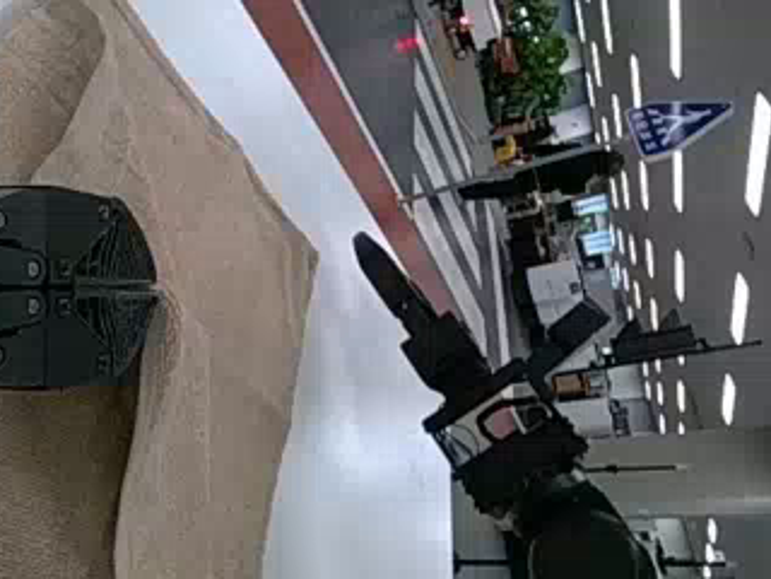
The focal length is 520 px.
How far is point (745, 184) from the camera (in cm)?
475.3
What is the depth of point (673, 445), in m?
5.372
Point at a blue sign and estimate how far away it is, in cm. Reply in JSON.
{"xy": [668, 126], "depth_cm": 296.4}
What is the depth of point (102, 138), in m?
0.319
